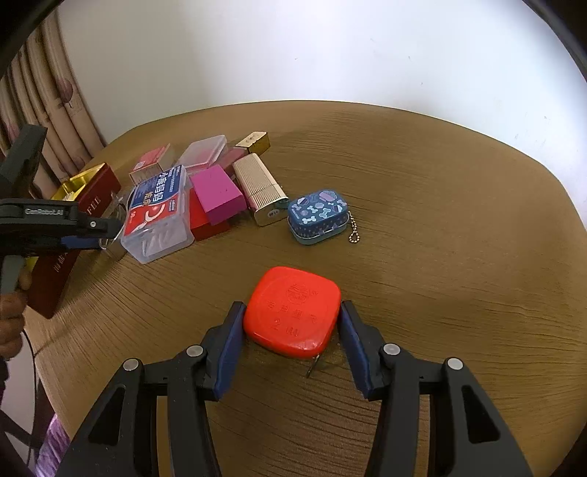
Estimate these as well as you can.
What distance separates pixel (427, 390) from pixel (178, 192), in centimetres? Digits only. 19.6
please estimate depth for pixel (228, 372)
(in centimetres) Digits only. 7.6
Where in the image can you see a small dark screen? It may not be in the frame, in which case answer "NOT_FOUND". NOT_FOUND
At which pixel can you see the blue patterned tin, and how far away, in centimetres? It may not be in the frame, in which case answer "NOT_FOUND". (317, 217), 13.5 centimeters
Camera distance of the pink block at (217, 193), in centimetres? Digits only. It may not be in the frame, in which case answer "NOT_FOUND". 15.7
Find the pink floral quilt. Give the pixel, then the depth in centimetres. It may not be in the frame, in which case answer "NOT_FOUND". NOT_FOUND
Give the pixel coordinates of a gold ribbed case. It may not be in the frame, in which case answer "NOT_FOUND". (260, 191)
